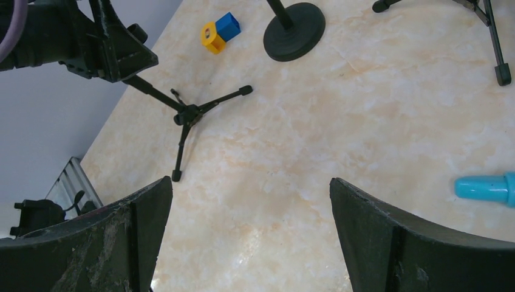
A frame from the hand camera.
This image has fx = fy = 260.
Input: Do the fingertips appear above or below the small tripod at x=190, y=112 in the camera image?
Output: below
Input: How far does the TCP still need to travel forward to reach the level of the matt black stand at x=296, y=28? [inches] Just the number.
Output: 13.6
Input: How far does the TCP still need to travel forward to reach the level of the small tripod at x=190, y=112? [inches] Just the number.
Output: 10.6
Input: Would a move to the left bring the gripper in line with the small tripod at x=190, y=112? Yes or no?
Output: yes
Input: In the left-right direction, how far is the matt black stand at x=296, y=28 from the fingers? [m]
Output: 0.068 to the right
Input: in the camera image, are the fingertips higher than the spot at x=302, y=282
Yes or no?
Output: yes
